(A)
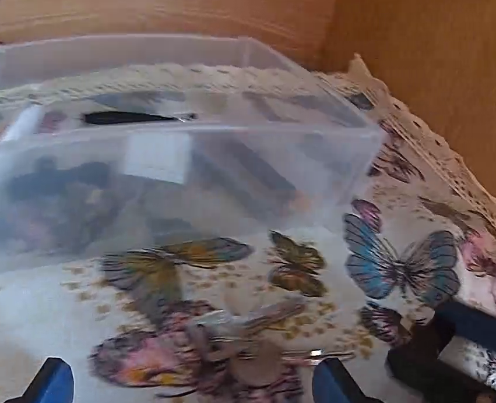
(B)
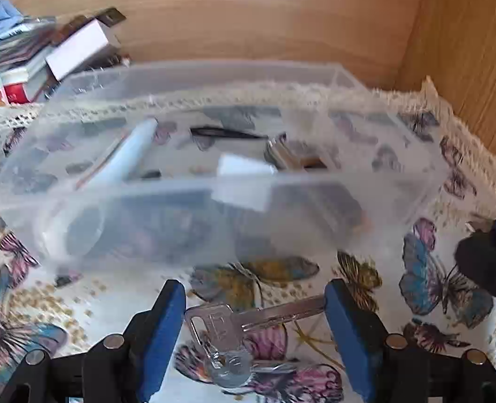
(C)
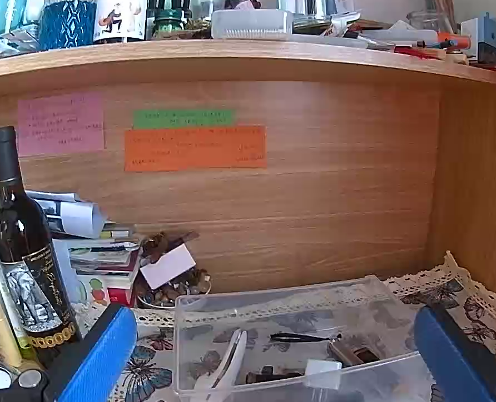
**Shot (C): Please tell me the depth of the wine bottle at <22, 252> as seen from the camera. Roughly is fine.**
290 millimetres

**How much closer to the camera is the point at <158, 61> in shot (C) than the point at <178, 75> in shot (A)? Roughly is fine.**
78 millimetres

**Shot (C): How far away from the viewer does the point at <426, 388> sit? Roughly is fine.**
298 millimetres

